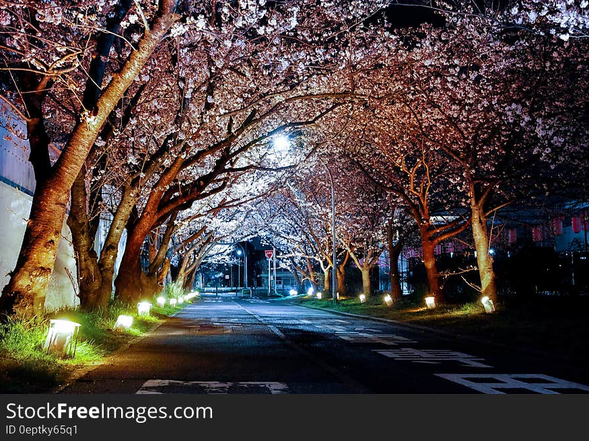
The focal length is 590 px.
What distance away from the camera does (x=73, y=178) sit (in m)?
10.7

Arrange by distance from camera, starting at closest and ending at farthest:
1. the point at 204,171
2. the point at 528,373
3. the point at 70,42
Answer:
1. the point at 528,373
2. the point at 70,42
3. the point at 204,171

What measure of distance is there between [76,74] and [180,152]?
3622 mm

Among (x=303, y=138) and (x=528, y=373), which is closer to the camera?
(x=528, y=373)

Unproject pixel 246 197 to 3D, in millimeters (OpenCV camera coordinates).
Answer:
(-2569, -1231, 31220)

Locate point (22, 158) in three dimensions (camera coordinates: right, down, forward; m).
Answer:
(-7.83, -1.77, 16.96)

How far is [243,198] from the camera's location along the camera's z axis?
30330 millimetres

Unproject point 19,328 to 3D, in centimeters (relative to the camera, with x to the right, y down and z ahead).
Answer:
(-447, 175, 956)

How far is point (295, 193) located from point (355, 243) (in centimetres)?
629

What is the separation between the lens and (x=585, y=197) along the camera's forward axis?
2395 centimetres

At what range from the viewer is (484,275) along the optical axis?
2198cm

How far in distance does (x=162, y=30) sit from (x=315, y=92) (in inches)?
381

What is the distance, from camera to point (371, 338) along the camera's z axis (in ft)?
54.3

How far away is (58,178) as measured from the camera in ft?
34.7

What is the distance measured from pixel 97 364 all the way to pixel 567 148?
61.4ft

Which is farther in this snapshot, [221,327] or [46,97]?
[221,327]

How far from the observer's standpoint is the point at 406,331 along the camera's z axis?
19279mm

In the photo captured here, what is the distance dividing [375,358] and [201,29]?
8.30m

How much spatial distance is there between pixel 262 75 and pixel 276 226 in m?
37.4

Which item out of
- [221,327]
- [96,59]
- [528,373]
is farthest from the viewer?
[221,327]

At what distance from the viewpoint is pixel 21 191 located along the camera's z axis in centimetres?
1657

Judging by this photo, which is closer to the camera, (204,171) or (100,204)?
(100,204)

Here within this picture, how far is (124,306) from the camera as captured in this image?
68.9 ft
